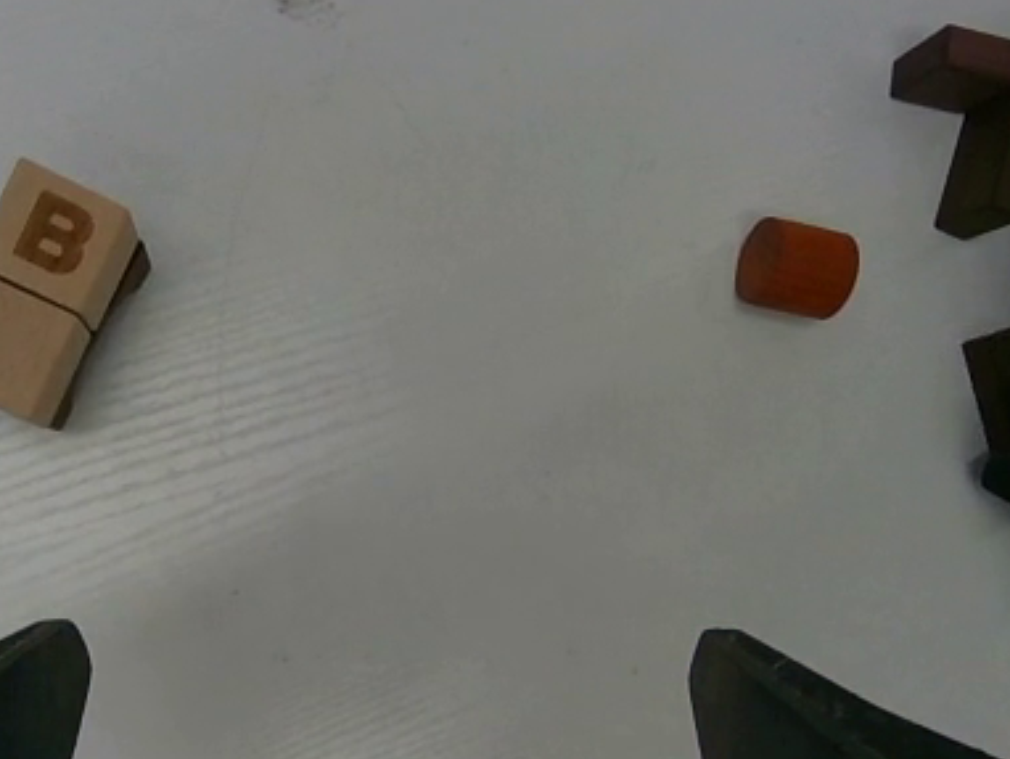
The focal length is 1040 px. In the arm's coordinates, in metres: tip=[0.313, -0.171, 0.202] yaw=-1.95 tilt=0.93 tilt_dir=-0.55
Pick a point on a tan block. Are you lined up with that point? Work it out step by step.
Tan block: at (62, 241)
Where the gripper would land if it went straight down: (281, 597)
Gap right in the picture ≈ -0.061 m
Gap up in the picture ≈ 0.091 m
Picture right, in the arm's axes = (cos(yaw), sin(yaw)) = (cos(-1.95), sin(-1.95)) = (-0.370, -0.929)
Picture up, in the arm's axes = (-sin(yaw), cos(yaw)) = (0.929, -0.370)
Move = gap right × picture right + gap up × picture up = -0.061 × (-0.370, -0.929) + 0.091 × (0.929, -0.370) = (0.107, 0.023) m
Target = tip + move = (0.313, -0.171) + (0.107, 0.023) = (0.420, -0.148) m
Length of the move = √(0.107² + 0.023²) = 0.109 m
Lined up (within 0.02 m)? 0.109 ≥ 0.02, so no
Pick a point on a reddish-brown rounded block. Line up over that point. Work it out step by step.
Reddish-brown rounded block: at (797, 268)
Where the gripper would land if it went straight down: (281, 597)
Gap right in the picture ≈ 0.160 m
Gap up in the picture ≈ 0.107 m
Picture right, in the arm's axes = (cos(yaw), sin(yaw)) = (cos(-1.95), sin(-1.95)) = (-0.370, -0.929)
Picture up, in the arm's axes = (-sin(yaw), cos(yaw)) = (0.929, -0.370)
Move = gap right × picture right + gap up × picture up = 0.160 × (-0.370, -0.929) + 0.107 × (0.929, -0.370) = (0.040, -0.188) m
Target = tip + move = (0.313, -0.171) + (0.040, -0.188) = (0.353, -0.359) m
Length of the move = √(0.040² + (-0.188)²) = 0.192 m
Lined up already (within 0.02 m)? 0.192 ≥ 0.02, so no
